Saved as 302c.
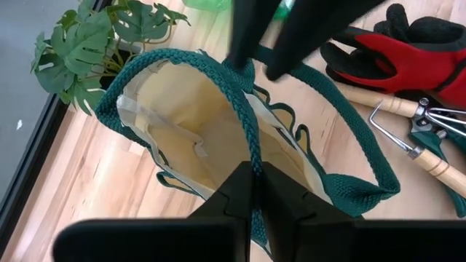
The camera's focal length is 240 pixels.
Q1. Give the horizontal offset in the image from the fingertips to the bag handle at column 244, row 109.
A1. left 0.6 cm

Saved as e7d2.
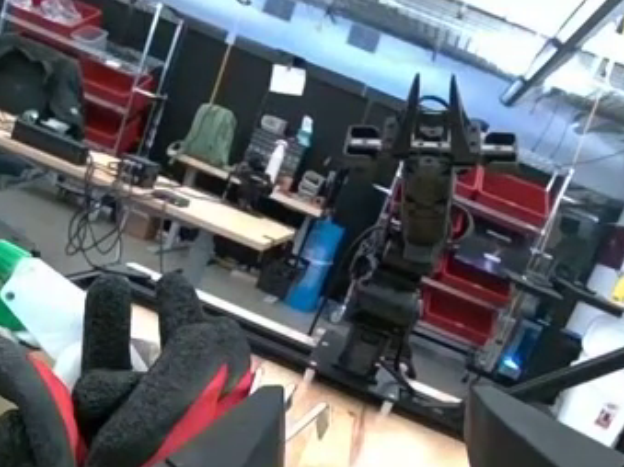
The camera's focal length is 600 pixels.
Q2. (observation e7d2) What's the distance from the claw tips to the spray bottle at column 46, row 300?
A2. 19.8 cm

